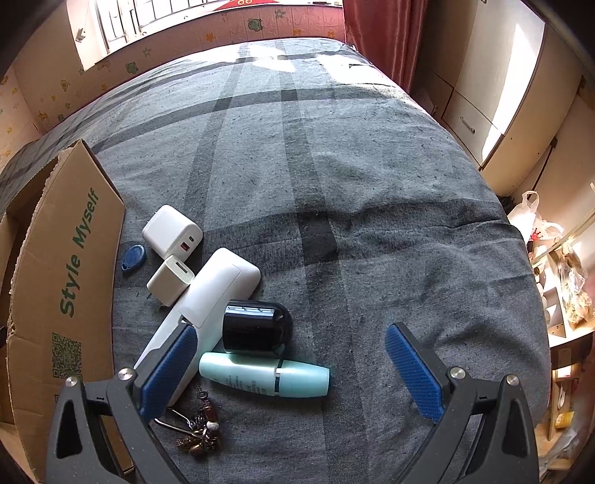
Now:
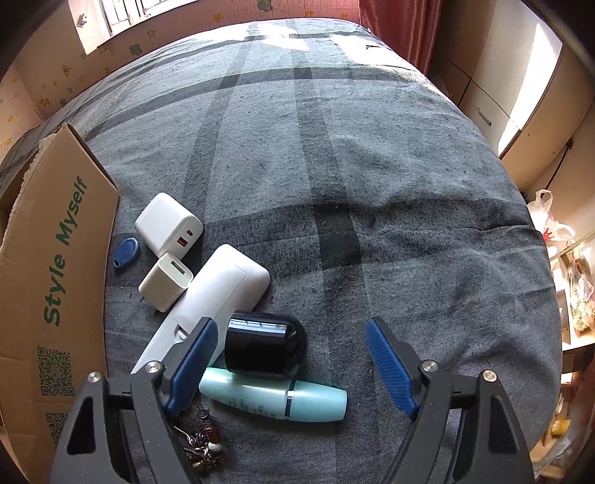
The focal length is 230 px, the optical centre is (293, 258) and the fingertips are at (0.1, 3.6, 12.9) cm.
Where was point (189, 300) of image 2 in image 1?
[191, 294]
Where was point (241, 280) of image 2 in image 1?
[235, 277]
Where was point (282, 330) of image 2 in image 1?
[271, 313]
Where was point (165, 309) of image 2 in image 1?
[170, 304]
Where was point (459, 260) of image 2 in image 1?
[427, 253]
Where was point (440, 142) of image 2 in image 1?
[413, 152]
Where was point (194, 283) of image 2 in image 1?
[195, 281]
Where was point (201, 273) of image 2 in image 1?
[201, 273]
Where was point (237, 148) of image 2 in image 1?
[231, 166]
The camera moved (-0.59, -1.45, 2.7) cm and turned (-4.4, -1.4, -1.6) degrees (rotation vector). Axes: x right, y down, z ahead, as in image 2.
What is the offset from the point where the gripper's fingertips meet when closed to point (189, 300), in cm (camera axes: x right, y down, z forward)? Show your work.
Match in image 1: (191, 294)
Lens distortion: small
Corrected for the turn = (191, 294) rotated by (4.4, 1.4, 1.6) degrees = (198, 273)
Shift in y = 273 - 300 = -27 px
Pixels from centre = 273 - 258 = 15 px
Depth = (focal length * move down - pixels from centre * move ahead) / shift = (230 * (-1.45) - 15 * 2.7) / (-27) = (-333.5 - 40.5) / (-27) = -374 / (-27) = 13.9 cm
Right of the camera ~ -6.9 cm
Down from the camera ~ 2.8 cm
Offset = (right, down, depth) - fingertips = (-6.9, 2.8, 13.9) - (0.1, 3.6, 12.9) = (-7.0, -0.8, 1.0) cm
Between the fingers? no
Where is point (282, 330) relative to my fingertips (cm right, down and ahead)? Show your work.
Match in image 1: (271, 313)
Lens distortion: small
Corrected for the turn = (271, 313) rotated by (4.4, 1.4, 1.6) degrees = (276, 294)
Shift in y = 294 - 330 = -36 px
Pixels from centre = 294 - 258 = 36 px
Depth = (focal length * move down - pixels from centre * move ahead) / shift = (230 * (-1.45) - 36 * 2.7) / (-36) = (-333.5 - 97.2) / (-36) = -430.7 / (-36) = 12.0 cm
Right of the camera = (x - centre x) * depth / focal length = (282 - 293) * 12.0 / 230 = -0.6 cm
Down from the camera = (y - centre y) * depth / focal length = (330 - 258) * 12.0 / 230 = 3.8 cm
Offset = (right, down, depth) - fingertips = (-0.6, 3.8, 12.0) - (0.1, 3.6, 12.9) = (-0.7, 0.2, -0.9) cm
Between the fingers? yes
